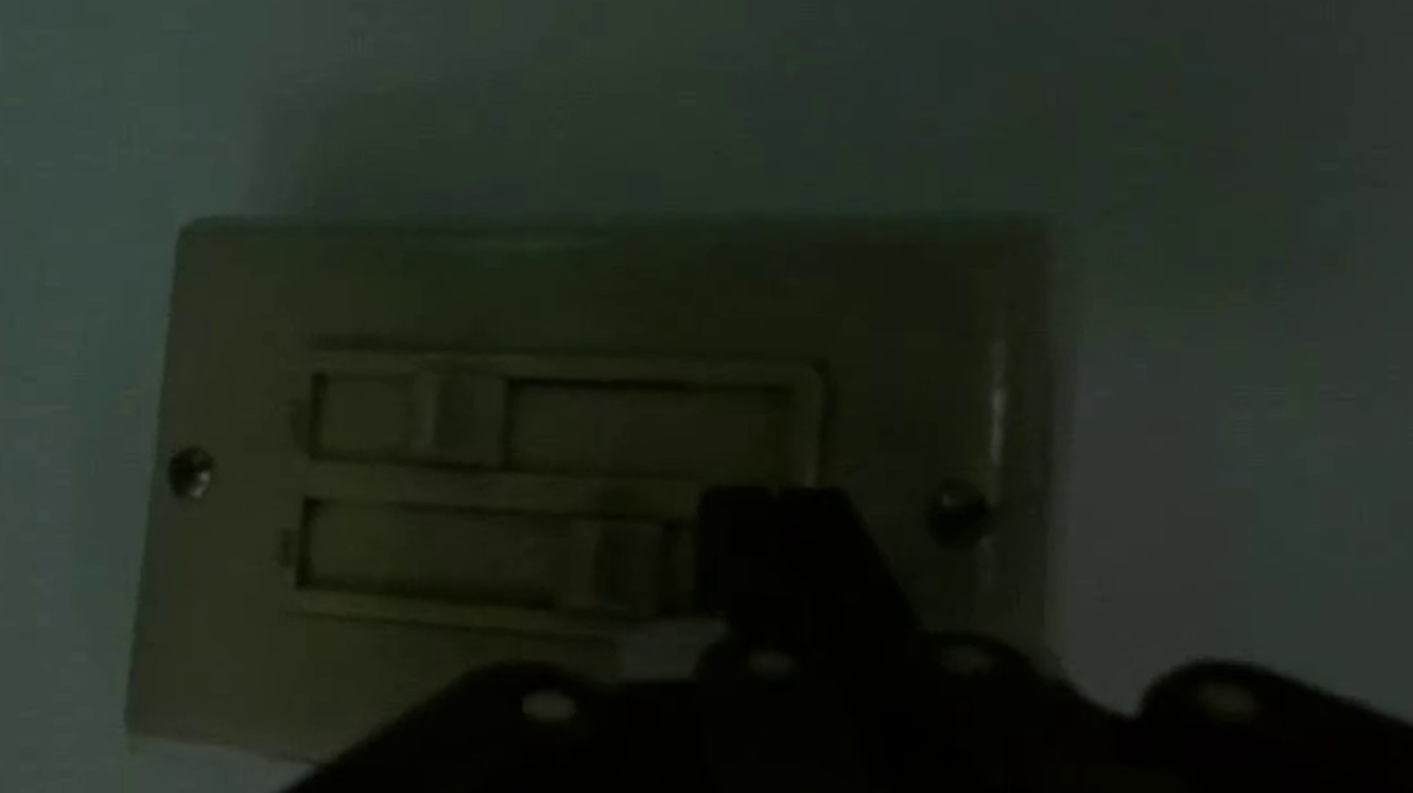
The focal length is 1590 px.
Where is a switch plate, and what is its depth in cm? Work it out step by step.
Position in the image: (462, 397)
Edges: (154, 489), (1047, 489)
Span in the image = 1047 - 154 = 893 px
Real span ≈ 11.0 cm
Depth = focal length * real span / span in the image = 1590 * 11.0 / 893 = 19.6 cm
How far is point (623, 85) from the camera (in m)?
0.24
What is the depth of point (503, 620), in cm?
18.7
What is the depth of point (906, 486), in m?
0.18
